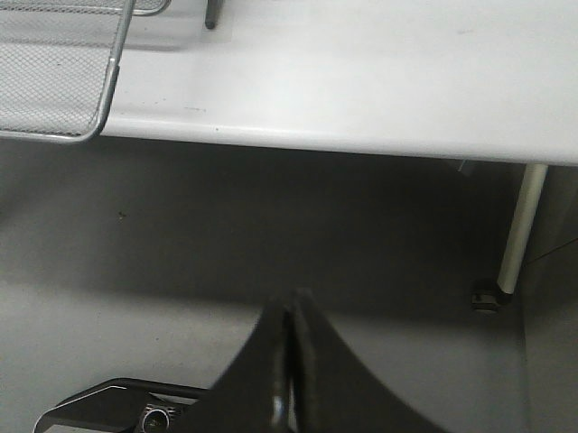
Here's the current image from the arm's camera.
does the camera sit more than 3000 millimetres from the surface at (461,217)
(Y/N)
N.
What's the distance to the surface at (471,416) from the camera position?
1004 millimetres.
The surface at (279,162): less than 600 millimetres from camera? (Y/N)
N.
